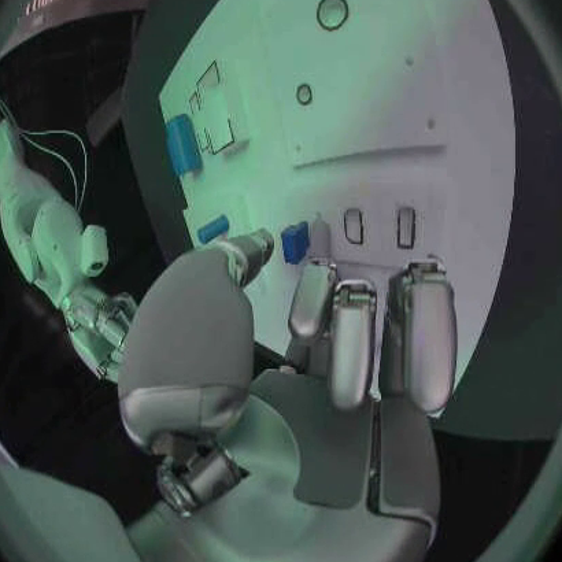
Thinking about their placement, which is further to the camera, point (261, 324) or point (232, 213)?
point (261, 324)

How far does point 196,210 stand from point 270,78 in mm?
188

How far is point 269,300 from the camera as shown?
9.25 inches

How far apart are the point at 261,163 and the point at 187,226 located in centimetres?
19.8

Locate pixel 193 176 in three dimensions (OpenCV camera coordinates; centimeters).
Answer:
(-12.2, -11.7, 22.9)

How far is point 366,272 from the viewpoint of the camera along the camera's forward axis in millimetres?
140

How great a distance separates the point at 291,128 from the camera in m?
0.12

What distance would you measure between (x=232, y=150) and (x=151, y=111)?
244mm

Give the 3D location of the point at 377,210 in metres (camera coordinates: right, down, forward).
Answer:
(0.066, -0.037, 0.113)

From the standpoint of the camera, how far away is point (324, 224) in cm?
14.3

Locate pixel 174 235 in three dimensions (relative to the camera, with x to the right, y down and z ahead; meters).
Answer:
(-0.218, -0.073, 0.343)

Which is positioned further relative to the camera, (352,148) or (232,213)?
(232,213)

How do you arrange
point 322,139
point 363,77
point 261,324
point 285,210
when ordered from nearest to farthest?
point 363,77 → point 322,139 → point 285,210 → point 261,324

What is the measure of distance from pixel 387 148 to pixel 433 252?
0.202 ft

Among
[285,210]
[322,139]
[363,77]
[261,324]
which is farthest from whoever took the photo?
[261,324]

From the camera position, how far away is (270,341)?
28.2cm

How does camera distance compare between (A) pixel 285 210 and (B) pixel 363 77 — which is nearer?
(B) pixel 363 77

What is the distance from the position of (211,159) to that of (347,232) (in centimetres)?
16.9

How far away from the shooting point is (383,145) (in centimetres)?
9.2

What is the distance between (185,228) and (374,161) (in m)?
0.30

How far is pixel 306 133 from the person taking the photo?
0.390 ft

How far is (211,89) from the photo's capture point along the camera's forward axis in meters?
0.14

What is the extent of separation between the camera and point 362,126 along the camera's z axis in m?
0.10
